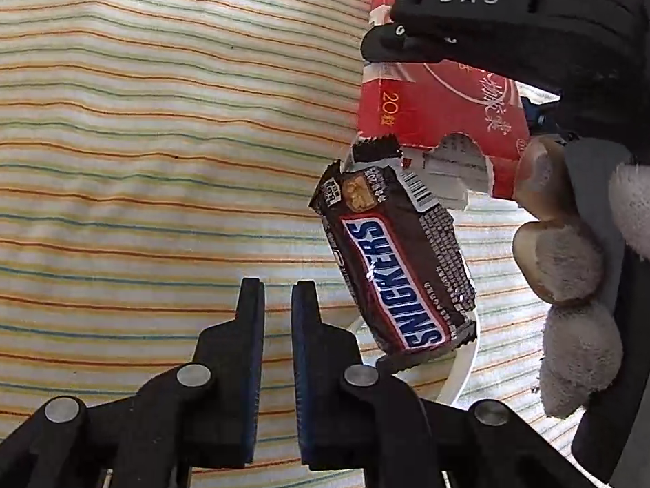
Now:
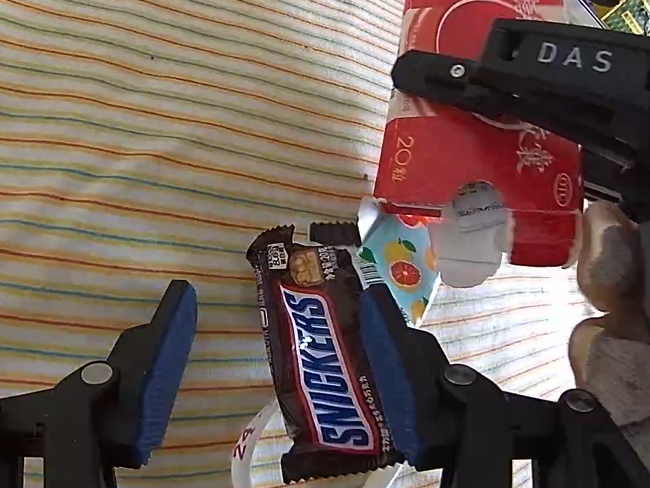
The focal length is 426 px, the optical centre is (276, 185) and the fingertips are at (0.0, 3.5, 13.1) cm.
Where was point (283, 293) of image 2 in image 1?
[345, 225]
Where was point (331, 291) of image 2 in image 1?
[385, 211]
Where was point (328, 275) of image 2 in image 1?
[379, 197]
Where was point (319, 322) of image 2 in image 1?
[380, 242]
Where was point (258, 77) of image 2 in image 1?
[319, 60]
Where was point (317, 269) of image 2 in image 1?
[368, 192]
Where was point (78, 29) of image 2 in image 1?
[166, 26]
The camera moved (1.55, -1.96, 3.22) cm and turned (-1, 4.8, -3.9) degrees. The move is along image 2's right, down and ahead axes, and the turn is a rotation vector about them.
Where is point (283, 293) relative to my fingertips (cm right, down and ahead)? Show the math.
Match in image 1: (345, 225)
Lens distortion: small
Corrected for the turn = (345, 225) rotated by (1, -4.8, 3.9) degrees = (306, 221)
Shift in y = 221 - 293 = -72 px
Pixels from centre = 221 - 185 = 36 px
Depth = (focal length * move down - pixels from centre * move ahead) / shift = (426 * (-1.96) - 36 * 3.22) / (-72) = (-834.96 - 115.92) / (-72) = -950.88 / (-72) = 13.2 cm
Right of the camera = (x - centre x) * depth / focal length = (283 - 276) * 13.2 / 426 = 0.2 cm
Down from the camera = (y - centre y) * depth / focal length = (293 - 185) * 13.2 / 426 = 3.3 cm
From the fingertips = (right, down, depth) - fingertips = (0.2, 3.3, 13.2) - (0.0, 3.5, 13.1) = (0.2, -0.2, 0.1) cm
Would the fingertips close on that exact spot? yes
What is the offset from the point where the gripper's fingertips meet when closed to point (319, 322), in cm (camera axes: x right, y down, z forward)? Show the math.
Match in image 1: (380, 242)
Lens distortion: small
Corrected for the turn = (380, 242) rotated by (1, -4.8, 3.9) degrees = (339, 239)
Shift in y = 239 - 322 = -83 px
Pixels from centre = 239 - 185 = 54 px
Depth = (focal length * move down - pixels from centre * move ahead) / shift = (426 * (-1.96) - 54 * 3.22) / (-83) = (-834.96 - 173.88) / (-83) = -1008.84 / (-83) = 12.2 cm
Right of the camera: about 1.3 cm
Down from the camera: about 4.1 cm
From the fingertips = (right, down, depth) - fingertips = (1.3, 4.1, 12.2) - (0.0, 3.5, 13.1) = (1.3, 0.6, -0.9) cm
Would the fingertips close on that exact spot? yes
